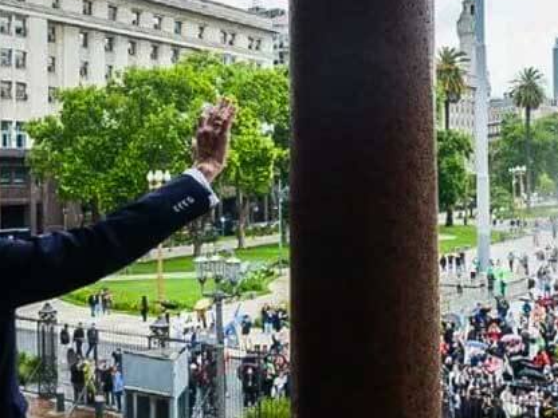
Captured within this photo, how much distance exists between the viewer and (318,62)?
1.75 meters

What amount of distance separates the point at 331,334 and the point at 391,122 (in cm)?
41

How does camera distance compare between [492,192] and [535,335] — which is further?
[492,192]

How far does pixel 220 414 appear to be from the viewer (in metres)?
13.3

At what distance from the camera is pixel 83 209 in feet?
95.0

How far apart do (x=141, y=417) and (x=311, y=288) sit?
36.3 feet

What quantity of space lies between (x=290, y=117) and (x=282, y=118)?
2860 centimetres

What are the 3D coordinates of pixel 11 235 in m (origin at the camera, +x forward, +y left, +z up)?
(1.46, 0.43, -0.04)

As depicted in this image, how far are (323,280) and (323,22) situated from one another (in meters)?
0.48

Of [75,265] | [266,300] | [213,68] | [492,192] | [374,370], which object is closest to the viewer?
[75,265]

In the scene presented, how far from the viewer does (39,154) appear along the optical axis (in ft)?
93.7

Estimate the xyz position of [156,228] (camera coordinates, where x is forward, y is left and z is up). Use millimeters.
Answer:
(1449, 195, -31)

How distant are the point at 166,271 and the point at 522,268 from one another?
12797 millimetres

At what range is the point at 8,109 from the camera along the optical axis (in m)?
29.2

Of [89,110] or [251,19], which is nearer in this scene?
[89,110]

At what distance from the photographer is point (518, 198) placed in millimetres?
49557

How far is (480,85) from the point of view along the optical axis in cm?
2615

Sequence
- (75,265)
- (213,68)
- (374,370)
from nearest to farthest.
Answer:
(75,265)
(374,370)
(213,68)

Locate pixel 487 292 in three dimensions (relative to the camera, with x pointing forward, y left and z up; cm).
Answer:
(2657, -597, -241)

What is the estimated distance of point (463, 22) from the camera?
196 feet

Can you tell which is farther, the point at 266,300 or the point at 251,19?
the point at 251,19

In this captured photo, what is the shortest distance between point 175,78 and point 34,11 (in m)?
4.71

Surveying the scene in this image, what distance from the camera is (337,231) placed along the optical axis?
170cm
